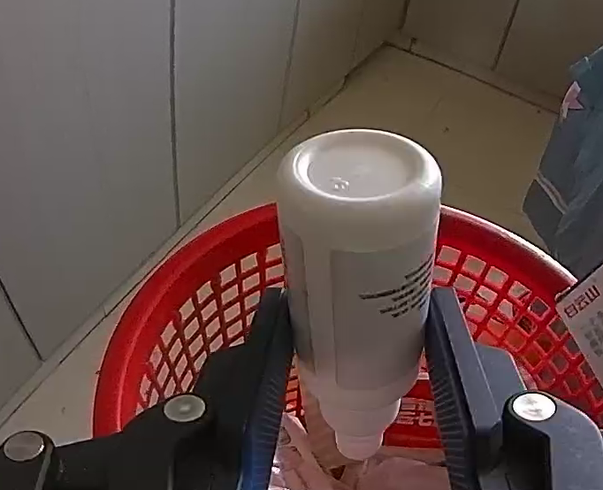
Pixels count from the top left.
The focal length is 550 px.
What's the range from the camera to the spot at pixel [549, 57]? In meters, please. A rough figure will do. Around 1.53 m.
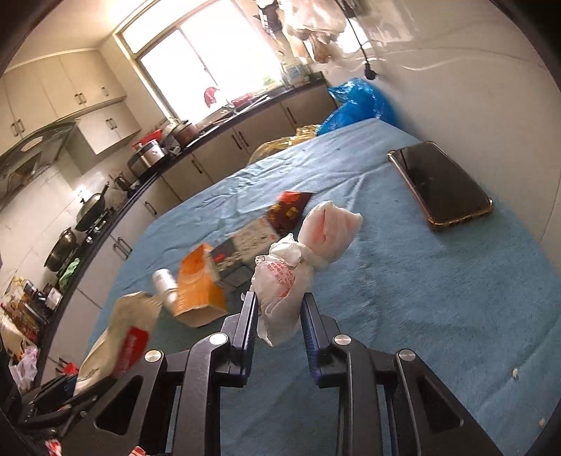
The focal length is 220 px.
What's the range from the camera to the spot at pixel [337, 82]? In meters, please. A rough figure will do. Around 0.87 m.
